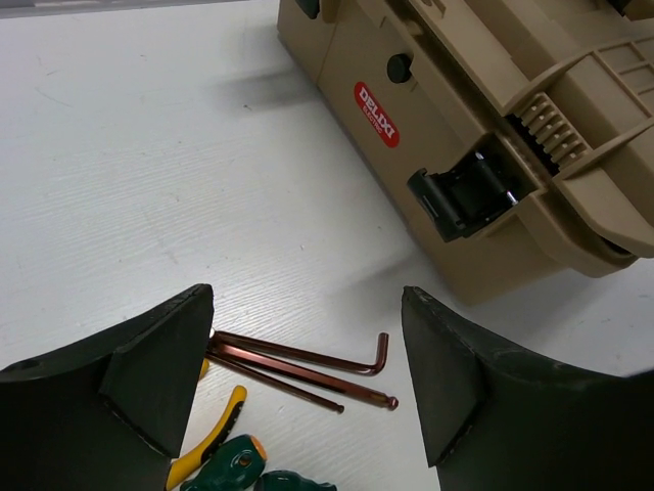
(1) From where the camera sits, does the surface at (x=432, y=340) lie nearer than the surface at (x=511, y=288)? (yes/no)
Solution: Yes
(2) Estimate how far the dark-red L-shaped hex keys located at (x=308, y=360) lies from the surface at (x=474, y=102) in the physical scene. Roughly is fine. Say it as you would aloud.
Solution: Twenty-four centimetres
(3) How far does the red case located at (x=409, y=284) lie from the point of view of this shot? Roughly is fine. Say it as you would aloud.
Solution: No red case in this image
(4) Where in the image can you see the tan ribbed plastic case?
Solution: (x=450, y=92)
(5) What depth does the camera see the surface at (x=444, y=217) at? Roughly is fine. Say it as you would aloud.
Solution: Twenty-six centimetres
